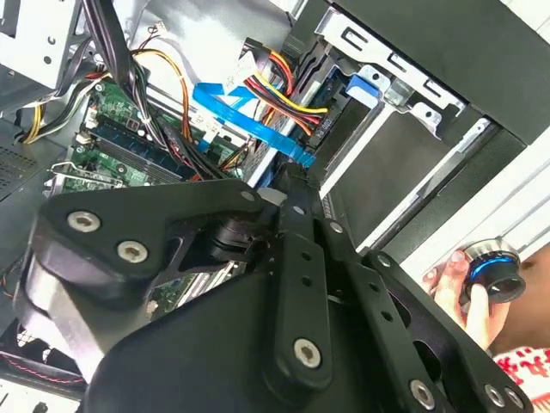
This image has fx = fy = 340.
Query: Camera distance of the spot at x=486, y=16?
Result: 140 millimeters
Query: Please compare the spot at x=328, y=88 and the spot at x=115, y=184 and say which is nearer to the camera.
Result: the spot at x=328, y=88
Query: Compare the spot at x=166, y=137 with the spot at x=221, y=214: which one is closer to the camera?
Result: the spot at x=221, y=214
Query: At what distance from the camera does the spot at x=134, y=146 appear?
Result: 320 millimeters
Query: depth of the spot at x=106, y=231
Result: 71 millimeters
